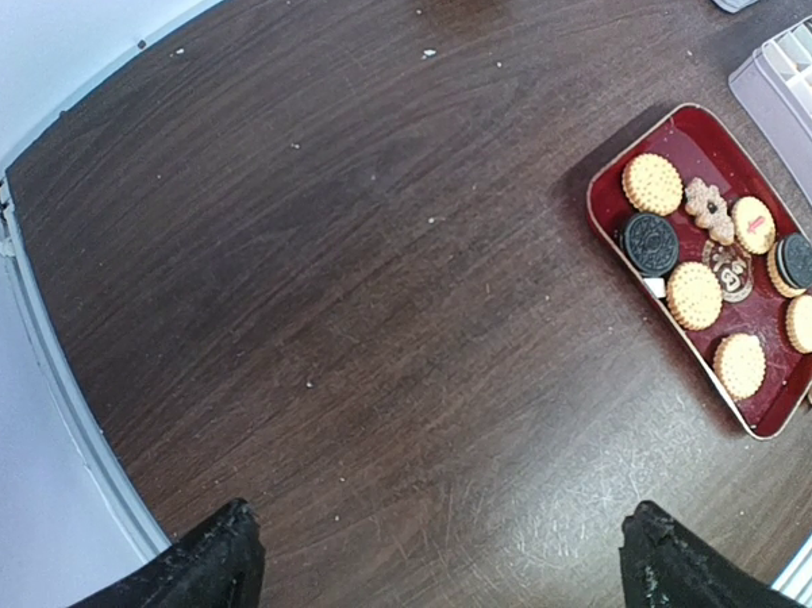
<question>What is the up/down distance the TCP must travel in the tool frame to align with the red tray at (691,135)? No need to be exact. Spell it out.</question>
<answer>seventy-six millimetres up</answer>
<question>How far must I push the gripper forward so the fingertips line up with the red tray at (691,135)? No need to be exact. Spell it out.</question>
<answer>two hundred eighty-seven millimetres</answer>
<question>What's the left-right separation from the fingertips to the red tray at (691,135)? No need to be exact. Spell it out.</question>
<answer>two hundred seven millimetres right</answer>
